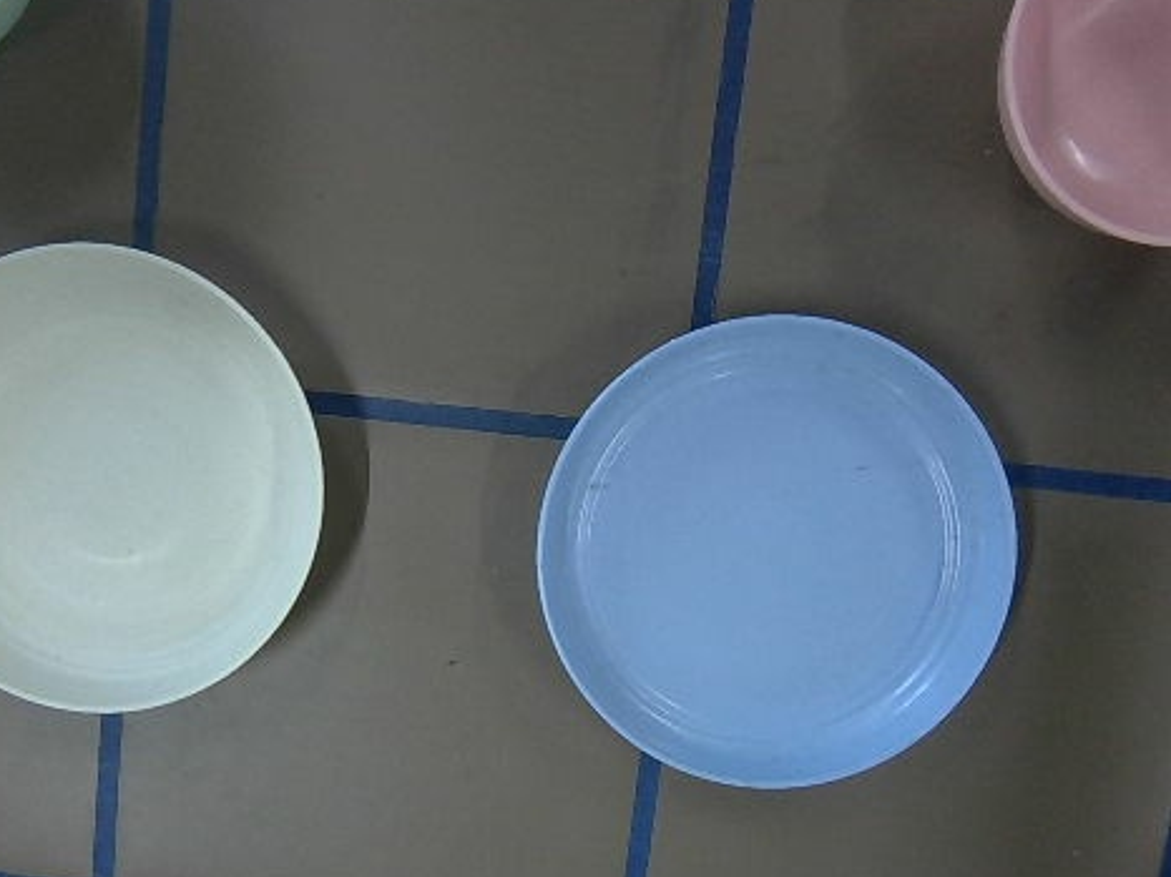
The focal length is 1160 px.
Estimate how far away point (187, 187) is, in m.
0.502
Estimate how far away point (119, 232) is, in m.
0.505
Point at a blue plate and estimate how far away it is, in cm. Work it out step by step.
Location: (777, 539)
Edges: (539, 551), (1013, 551)
Span in the image = 1013 - 539 = 474 px
Actual span ≈ 20.2 cm
Distance = focal length × actual span / span in the image = 1160 × 20.2 / 474 = 49.4 cm
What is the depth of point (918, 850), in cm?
52.9
